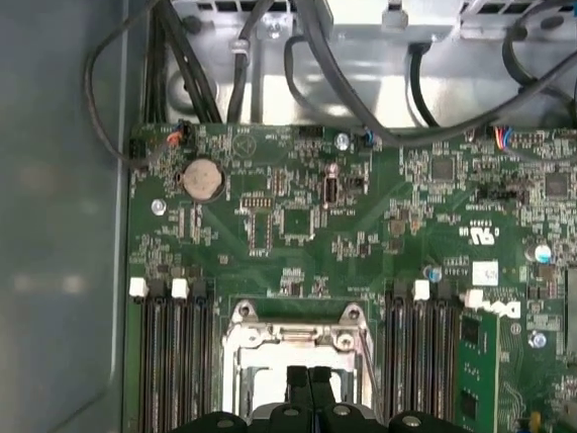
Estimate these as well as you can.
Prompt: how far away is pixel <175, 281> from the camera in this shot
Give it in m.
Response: 0.188 m

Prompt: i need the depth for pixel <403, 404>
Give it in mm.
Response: 198 mm

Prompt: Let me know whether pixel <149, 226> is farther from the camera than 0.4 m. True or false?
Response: false

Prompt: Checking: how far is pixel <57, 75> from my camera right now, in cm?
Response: 15.1 cm

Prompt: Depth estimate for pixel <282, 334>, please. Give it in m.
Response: 0.198 m

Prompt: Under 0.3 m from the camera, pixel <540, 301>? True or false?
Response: true

